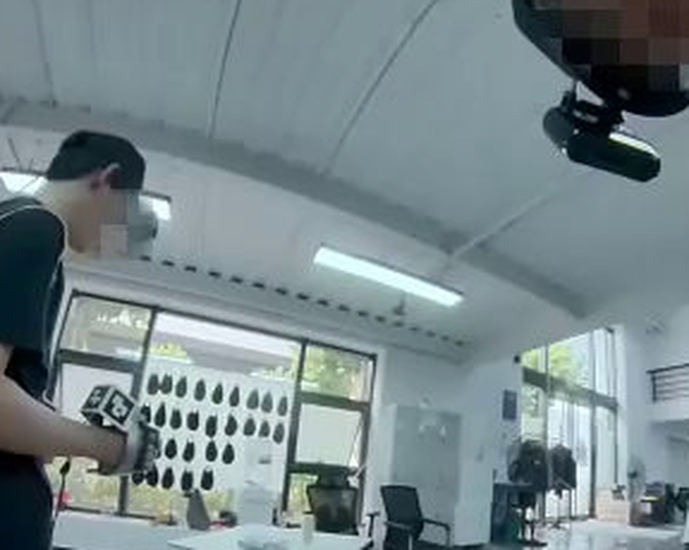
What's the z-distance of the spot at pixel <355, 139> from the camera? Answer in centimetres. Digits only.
227.9
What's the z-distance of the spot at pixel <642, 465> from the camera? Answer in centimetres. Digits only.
465.4
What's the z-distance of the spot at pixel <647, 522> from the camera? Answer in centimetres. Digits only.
395.5
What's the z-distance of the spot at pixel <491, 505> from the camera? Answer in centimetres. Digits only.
362.9
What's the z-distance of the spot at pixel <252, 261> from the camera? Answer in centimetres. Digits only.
376.3
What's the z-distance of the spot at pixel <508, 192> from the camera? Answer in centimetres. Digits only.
234.0
